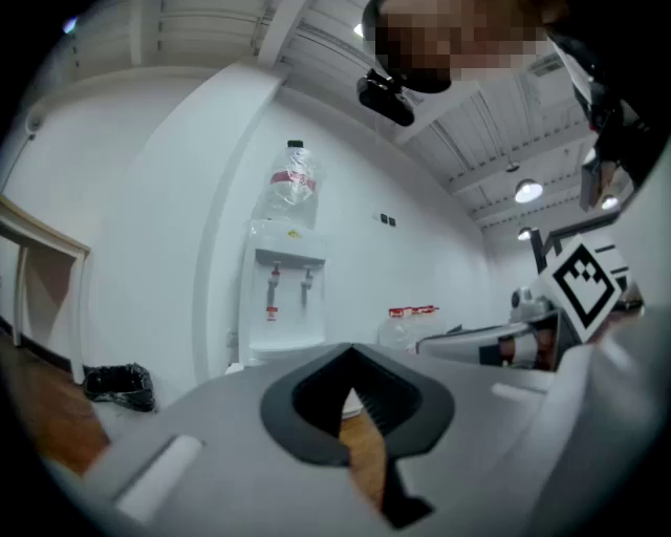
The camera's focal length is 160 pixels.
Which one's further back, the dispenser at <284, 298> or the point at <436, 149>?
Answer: point at <436, 149>
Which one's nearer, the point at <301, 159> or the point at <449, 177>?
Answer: point at <301, 159>
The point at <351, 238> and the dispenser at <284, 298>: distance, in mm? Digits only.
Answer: 800
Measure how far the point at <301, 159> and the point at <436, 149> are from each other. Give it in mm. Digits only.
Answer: 2647
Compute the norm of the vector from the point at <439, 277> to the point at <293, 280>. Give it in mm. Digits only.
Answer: 1970
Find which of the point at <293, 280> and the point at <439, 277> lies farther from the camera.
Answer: point at <439, 277>
